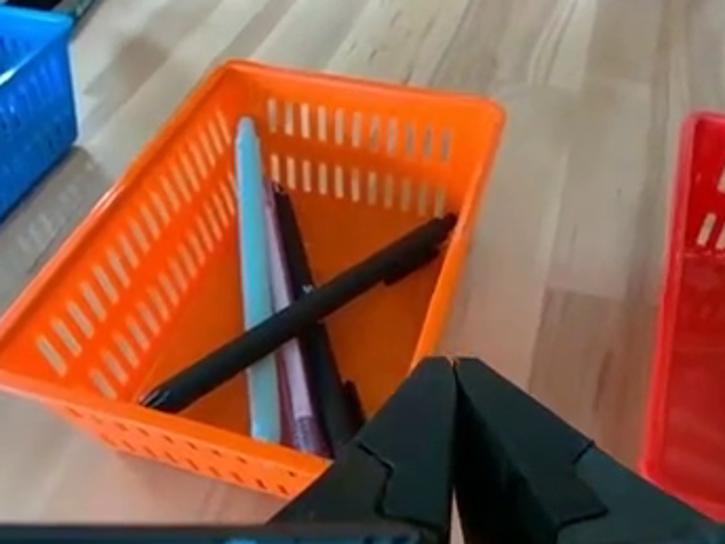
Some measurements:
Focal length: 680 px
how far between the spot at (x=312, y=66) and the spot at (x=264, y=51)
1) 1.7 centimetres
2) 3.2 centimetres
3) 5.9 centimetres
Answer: 2
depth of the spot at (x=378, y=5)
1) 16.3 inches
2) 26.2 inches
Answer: 1
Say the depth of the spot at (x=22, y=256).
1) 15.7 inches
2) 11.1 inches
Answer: 2
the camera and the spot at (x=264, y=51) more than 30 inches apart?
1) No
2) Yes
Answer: 1
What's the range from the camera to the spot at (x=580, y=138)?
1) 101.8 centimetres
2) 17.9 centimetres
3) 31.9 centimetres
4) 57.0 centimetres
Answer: 3
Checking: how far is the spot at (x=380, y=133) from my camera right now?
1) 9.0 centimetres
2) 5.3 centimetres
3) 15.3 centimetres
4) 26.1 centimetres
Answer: 4
